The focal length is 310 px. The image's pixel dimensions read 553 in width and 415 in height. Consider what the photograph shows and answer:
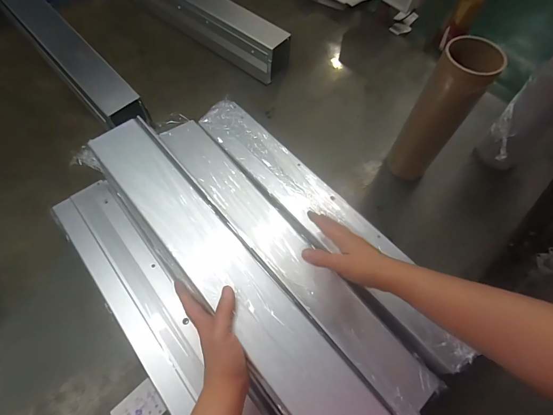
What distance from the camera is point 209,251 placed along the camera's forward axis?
0.377 m

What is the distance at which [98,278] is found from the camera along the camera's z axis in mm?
459

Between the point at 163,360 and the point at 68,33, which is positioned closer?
the point at 163,360

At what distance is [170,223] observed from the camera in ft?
1.287

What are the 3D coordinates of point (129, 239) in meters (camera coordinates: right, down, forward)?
(-0.230, 0.050, 0.487)

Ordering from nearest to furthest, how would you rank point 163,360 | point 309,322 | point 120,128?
point 309,322
point 163,360
point 120,128

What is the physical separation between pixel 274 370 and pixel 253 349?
0.031 metres

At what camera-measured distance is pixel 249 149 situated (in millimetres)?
570

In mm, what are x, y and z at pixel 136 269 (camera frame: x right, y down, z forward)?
(-211, 92, 468)

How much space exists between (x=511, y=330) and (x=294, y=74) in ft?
2.250

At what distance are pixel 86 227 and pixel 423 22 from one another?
0.990 meters

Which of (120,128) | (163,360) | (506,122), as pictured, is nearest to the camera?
(163,360)

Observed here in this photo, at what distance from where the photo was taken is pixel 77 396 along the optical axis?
0.462m

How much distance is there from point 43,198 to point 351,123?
0.665 metres

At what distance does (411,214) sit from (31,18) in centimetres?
89.9

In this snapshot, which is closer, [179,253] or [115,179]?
[179,253]

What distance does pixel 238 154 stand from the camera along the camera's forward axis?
56.4 centimetres

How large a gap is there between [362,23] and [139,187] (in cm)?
78.2

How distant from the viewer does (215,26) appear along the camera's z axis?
28.88 inches

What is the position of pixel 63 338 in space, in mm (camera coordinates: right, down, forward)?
(-345, 212, 504)

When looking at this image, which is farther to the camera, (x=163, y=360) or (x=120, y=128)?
(x=120, y=128)

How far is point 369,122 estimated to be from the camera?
2.402 ft

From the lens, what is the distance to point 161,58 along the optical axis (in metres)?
0.783
